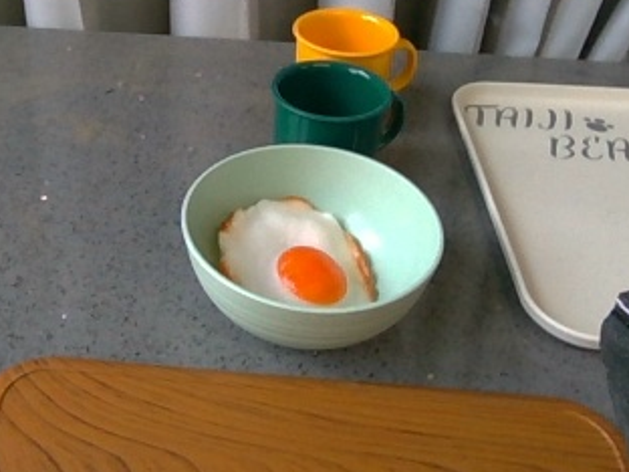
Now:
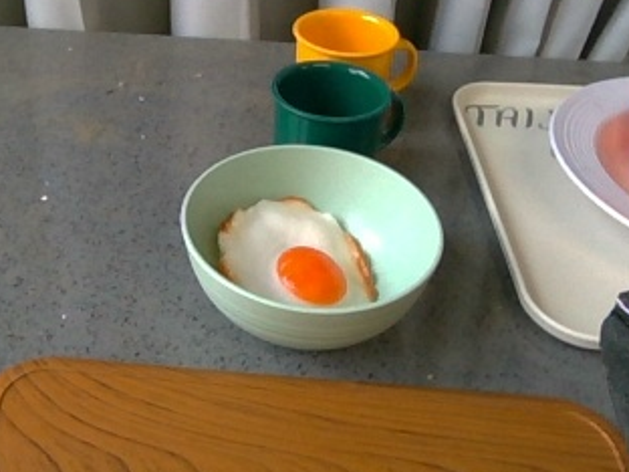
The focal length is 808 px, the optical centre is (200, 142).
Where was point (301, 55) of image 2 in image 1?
[301, 55]
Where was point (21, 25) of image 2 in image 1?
[20, 24]
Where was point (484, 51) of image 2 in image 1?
[484, 51]
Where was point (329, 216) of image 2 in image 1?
[329, 216]
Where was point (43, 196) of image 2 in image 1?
[43, 196]
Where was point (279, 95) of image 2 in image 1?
[279, 95]
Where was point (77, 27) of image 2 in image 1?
[76, 26]
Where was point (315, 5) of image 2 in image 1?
[314, 4]
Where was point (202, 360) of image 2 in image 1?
[202, 359]
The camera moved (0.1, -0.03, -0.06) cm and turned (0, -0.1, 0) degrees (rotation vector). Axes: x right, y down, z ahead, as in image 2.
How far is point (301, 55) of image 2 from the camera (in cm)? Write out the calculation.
In image 1: (301, 55)
Lens distortion: small
Without the rotation = (301, 55) rotated by (0, 0.1, 0) degrees = (302, 55)
Parallax in x = 302 - 301 = 1 px, too small to triangulate
Depth by eye: about 58.3 cm
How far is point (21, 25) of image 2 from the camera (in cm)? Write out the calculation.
In image 1: (20, 24)
Lens distortion: small
Without the rotation = (20, 24) rotated by (0, 0.1, 0) degrees = (21, 24)
Parallax in y = 24 - 25 = -1 px, too small to triangulate
Depth by eye: about 76.6 cm
